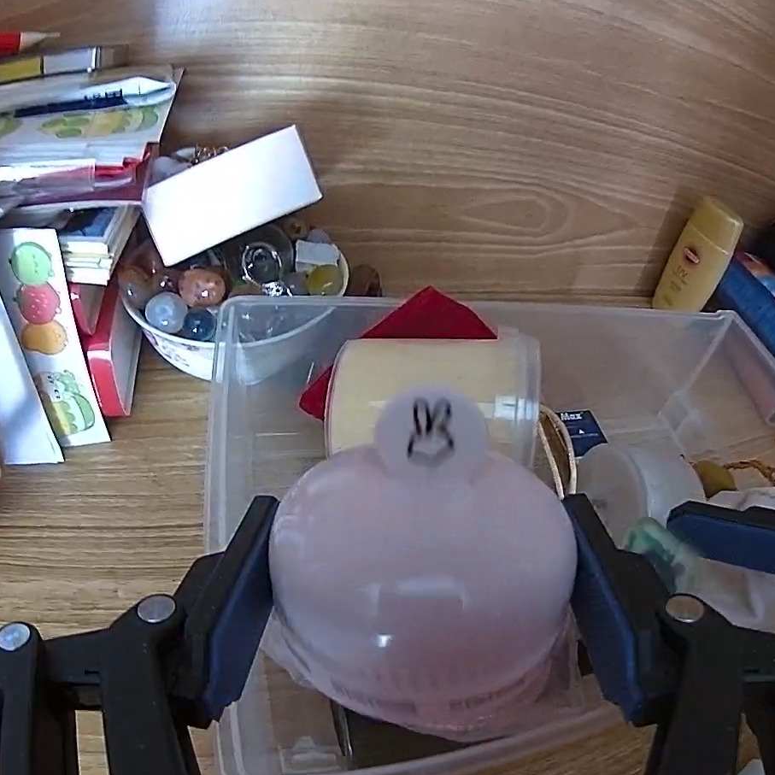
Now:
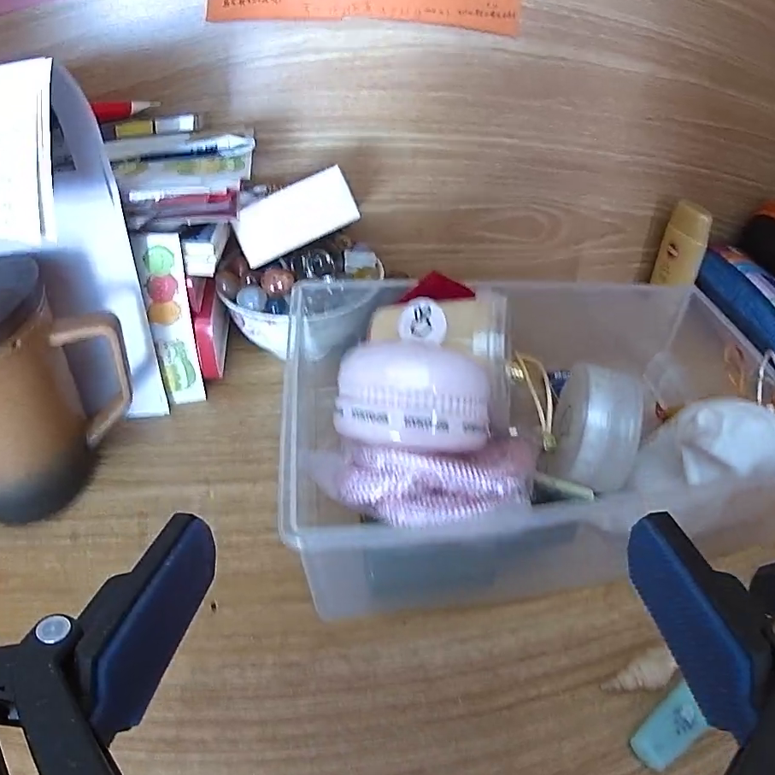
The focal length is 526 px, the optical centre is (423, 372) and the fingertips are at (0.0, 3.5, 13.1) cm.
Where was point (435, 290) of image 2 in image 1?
[428, 321]
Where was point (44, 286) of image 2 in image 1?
out of view
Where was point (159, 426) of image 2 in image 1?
[52, 481]
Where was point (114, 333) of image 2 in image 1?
out of view
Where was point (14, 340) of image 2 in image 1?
out of view
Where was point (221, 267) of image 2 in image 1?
[125, 264]
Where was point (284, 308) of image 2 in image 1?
[211, 330]
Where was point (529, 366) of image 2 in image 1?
[547, 422]
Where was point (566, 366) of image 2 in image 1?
[576, 402]
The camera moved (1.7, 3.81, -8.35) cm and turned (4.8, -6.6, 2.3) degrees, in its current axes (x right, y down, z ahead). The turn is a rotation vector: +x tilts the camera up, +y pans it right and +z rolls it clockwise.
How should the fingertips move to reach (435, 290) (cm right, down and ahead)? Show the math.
In image 1: (428, 321)
Lens distortion: small
With the camera's turn undone = (428, 321) rotated by (-4.8, 6.6, -2.3) degrees = (488, 364)
Disparity in y = 364 - 290 = 74 px
Pixels from centre = 364 - 372 = -8 px
Depth = (focal length * move down - pixels from centre * move ahead) / disparity = (526 * 3.81 - (-8) * (-8.35)) / 74 = (2004.06 - 66.8) / 74 = 1937.26 / 74 = 26.2 cm
Right of the camera = (x - centre x) * depth / focal length = (435 - 423) * 26.2 / 526 = 0.6 cm
Down from the camera = (y - centre y) * depth / focal length = (290 - 372) * 26.2 / 526 = -4.1 cm
From the fingertips = (right, down, depth) - fingertips = (0.6, -4.1, 26.2) - (0.0, 3.5, 13.1) = (0.6, -7.6, 13.1) cm
Is that point where the fingertips would close? no
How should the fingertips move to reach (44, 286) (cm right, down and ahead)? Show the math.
In image 1: out of view, so can't triangulate
Depth by eye ~ 21.4 cm
Right of the camera ~ -19.3 cm
Down from the camera ~ -4.4 cm
From the fingertips = (right, down, depth) - fingertips = (-19.3, -4.4, 21.4) - (0.0, 3.5, 13.1) = (-19.3, -7.9, 8.3) cm
Is that point where the fingertips would close? no
